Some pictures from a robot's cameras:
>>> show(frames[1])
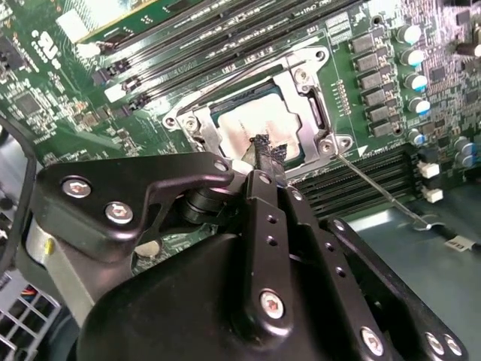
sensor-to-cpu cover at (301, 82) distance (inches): 6
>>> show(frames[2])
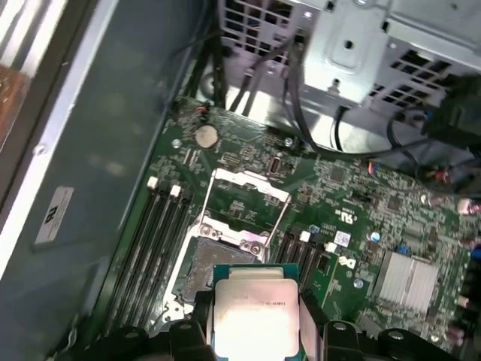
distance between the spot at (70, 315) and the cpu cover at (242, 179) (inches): 7
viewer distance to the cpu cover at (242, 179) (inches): 11
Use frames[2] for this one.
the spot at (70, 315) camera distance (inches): 9
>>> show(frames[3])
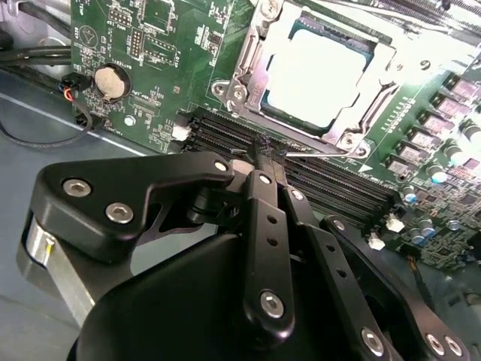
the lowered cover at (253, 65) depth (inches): 6
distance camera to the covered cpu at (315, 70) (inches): 6
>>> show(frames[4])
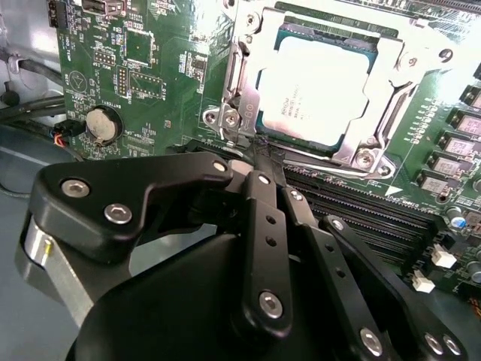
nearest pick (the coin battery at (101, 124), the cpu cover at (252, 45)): cpu cover
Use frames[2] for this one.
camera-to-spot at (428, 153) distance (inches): 11
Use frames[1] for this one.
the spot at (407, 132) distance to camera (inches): 7
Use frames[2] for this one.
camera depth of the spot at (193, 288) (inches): 10
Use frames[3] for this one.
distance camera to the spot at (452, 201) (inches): 7
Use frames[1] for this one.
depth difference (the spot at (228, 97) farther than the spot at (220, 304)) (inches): 4
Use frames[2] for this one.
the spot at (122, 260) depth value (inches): 10
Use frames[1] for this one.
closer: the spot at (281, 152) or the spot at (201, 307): spot at (201, 307)
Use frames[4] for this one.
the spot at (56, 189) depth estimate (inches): 3
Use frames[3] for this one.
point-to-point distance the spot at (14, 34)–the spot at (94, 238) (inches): 9
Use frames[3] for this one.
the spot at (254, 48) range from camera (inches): 6
